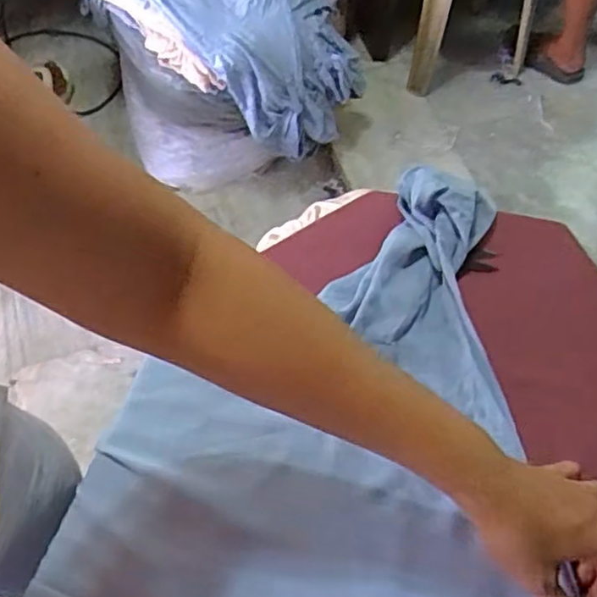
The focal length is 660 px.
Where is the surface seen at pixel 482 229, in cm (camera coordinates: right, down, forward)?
(16.2, -6.2, 58.6)

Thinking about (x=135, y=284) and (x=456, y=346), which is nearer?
(x=135, y=284)

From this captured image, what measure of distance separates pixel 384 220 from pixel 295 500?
0.900 feet

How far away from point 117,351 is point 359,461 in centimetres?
109.7

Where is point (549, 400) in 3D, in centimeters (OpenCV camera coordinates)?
(19.9, 8.1, 53.0)

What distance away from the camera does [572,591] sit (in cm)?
43.2

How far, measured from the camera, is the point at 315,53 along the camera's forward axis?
56.38 inches

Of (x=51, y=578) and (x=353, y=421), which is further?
(x=51, y=578)

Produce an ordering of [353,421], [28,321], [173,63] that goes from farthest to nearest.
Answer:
[28,321] → [173,63] → [353,421]

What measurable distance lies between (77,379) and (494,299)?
3.763 feet

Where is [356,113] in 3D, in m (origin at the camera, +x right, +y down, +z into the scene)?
(0.156, -0.504, 1.789)

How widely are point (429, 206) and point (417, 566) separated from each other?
0.970 feet

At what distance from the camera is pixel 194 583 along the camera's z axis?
0.468 meters

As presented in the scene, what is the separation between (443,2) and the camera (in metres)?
1.608

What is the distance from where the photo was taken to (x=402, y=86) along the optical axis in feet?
5.898

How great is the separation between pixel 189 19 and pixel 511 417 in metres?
1.130

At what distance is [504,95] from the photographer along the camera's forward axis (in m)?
1.782

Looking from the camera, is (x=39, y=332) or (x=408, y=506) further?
(x=39, y=332)

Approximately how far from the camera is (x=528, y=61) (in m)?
1.855

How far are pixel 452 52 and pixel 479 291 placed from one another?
1.454 m

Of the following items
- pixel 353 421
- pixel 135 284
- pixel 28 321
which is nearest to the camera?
pixel 135 284

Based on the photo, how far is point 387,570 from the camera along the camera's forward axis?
46.6 cm

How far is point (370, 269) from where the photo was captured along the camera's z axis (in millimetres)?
569
